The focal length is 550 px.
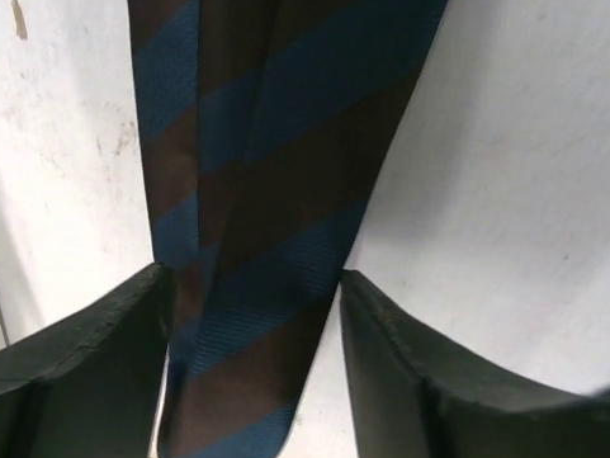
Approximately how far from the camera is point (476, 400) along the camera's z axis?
0.062 m

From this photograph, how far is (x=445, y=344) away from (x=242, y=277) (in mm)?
76

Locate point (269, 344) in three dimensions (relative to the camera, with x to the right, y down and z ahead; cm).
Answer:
(-1.1, 3.6, 17.3)

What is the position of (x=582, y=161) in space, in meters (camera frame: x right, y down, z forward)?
(0.064, -0.016, 0.129)

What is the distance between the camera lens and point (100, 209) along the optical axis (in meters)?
0.194

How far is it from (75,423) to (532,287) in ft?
0.416

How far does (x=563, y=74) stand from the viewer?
0.385 ft

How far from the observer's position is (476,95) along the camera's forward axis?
126mm

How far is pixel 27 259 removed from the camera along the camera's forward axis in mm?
230

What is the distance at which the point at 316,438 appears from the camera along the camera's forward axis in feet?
0.852

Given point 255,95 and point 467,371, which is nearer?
point 467,371

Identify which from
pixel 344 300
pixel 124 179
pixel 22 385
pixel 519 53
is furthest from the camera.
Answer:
pixel 124 179

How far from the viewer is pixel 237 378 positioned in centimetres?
18.2

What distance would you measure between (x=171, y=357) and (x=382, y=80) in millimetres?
113

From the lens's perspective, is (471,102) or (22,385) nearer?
(22,385)

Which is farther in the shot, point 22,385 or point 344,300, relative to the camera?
point 344,300

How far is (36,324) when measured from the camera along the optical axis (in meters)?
0.269

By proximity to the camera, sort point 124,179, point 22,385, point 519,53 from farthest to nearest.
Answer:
point 124,179, point 519,53, point 22,385

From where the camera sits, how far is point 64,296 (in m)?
0.242

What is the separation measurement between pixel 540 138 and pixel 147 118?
0.098 meters

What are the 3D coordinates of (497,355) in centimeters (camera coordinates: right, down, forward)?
(6.3, 4.1, 18.3)

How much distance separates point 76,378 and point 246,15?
0.082 m

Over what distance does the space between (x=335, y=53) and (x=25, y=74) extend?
0.100m
